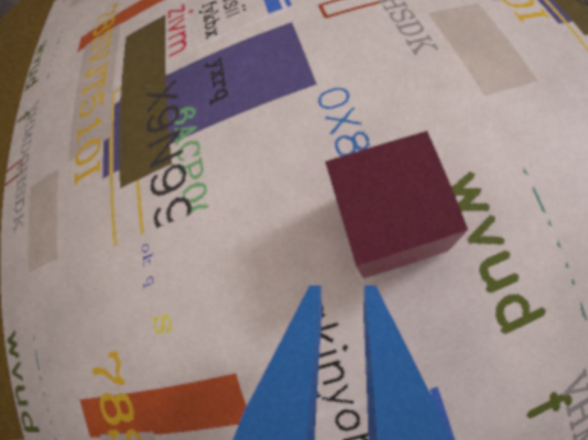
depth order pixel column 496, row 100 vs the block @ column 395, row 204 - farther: Pixel column 496, row 100.
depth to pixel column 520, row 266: 15.0 cm.
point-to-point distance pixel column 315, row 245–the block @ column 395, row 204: 6.1 cm.
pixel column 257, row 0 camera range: 24.9 cm.
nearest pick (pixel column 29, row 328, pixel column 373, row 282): Pixel column 373, row 282.
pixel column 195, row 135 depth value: 22.1 cm.
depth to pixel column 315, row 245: 18.1 cm.
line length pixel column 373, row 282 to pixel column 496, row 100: 13.1 cm.
